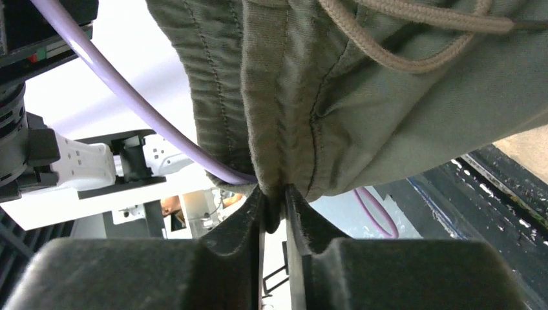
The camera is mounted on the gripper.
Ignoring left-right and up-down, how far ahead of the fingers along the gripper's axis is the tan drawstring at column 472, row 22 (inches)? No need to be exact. 1 in
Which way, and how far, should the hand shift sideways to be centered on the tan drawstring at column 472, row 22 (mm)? Right by 74 mm
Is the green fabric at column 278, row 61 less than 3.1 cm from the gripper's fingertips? No
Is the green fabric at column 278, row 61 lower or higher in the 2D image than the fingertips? Higher
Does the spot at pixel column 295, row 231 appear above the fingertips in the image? No
